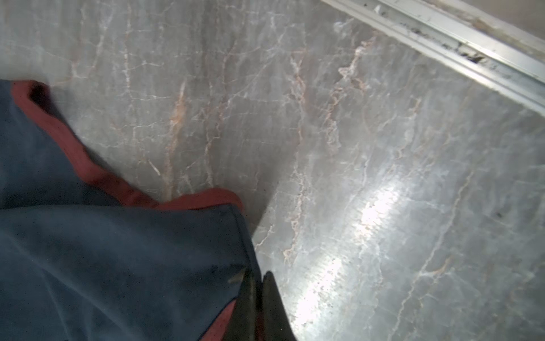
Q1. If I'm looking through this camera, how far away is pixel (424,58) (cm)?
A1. It's roughly 11.4 cm from the lens.

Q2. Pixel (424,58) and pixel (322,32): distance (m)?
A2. Straight line: 0.062 m.

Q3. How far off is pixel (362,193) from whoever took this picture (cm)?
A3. Estimated at 13.1 cm.

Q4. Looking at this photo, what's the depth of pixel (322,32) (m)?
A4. Looks like 0.122 m.

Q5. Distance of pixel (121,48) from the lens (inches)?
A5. 5.9 in from the camera.

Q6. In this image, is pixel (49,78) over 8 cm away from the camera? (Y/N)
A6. Y.

